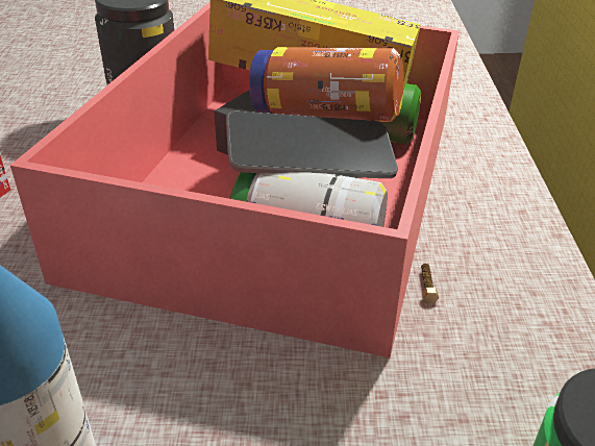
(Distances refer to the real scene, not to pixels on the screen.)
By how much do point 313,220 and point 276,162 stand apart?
12.2cm

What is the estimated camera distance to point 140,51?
2.299 feet

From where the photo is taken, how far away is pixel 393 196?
0.681 m

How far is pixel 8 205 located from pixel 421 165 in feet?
1.351

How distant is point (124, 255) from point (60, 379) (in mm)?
180

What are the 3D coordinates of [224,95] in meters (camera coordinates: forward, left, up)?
(0.857, 0.094, 0.166)

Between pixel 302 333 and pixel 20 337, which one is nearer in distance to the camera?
pixel 20 337

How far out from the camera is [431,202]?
0.678 m

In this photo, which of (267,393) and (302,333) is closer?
(267,393)

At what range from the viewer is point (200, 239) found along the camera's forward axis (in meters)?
0.492

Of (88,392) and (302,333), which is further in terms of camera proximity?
(302,333)

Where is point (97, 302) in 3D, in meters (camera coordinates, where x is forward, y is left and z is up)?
(0.558, 0.166, -0.066)

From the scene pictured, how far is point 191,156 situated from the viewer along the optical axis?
73.7 centimetres

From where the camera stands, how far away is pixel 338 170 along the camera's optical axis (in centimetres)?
56.8

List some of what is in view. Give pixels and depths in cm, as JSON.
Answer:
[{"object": "jar", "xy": [328, 82], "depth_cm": 60.4}, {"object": "bolt", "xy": [428, 286], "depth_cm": 56.2}, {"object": "phone", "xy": [308, 145], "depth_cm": 58.2}]

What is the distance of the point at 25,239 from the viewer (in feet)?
2.047

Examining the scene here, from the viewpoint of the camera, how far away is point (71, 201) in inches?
19.98

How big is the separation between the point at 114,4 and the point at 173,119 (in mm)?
132
